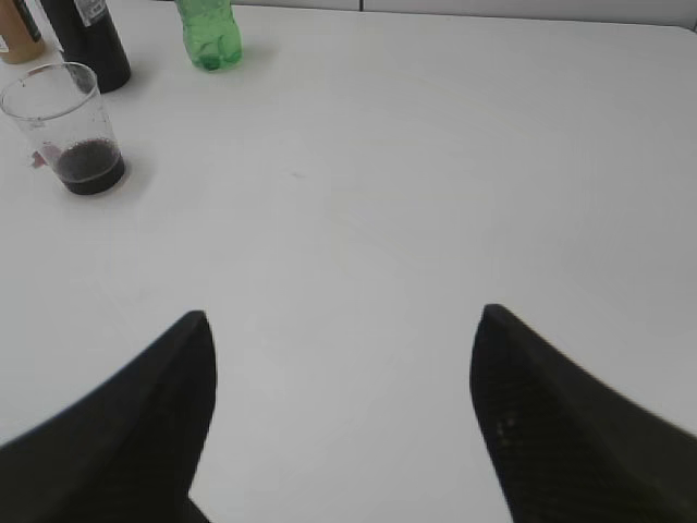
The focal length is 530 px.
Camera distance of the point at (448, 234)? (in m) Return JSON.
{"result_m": 0.429}

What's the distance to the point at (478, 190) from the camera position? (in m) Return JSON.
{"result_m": 0.459}

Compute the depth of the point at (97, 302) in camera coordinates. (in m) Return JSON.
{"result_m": 0.402}

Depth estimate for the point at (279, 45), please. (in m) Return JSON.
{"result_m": 0.612}

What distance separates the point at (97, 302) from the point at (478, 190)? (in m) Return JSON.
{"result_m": 0.317}

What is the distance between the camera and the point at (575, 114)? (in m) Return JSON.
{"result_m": 0.515}

